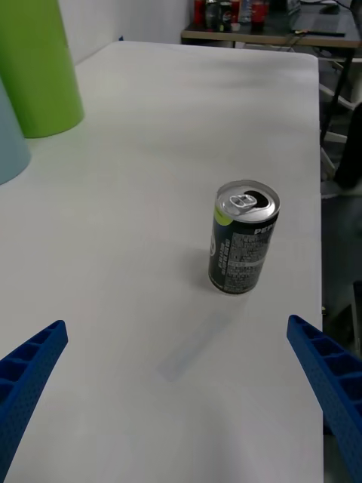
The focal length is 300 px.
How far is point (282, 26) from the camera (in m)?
1.425
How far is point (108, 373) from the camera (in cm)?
24.9
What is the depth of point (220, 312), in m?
0.284
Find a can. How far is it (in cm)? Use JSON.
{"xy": [242, 246], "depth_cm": 24.2}
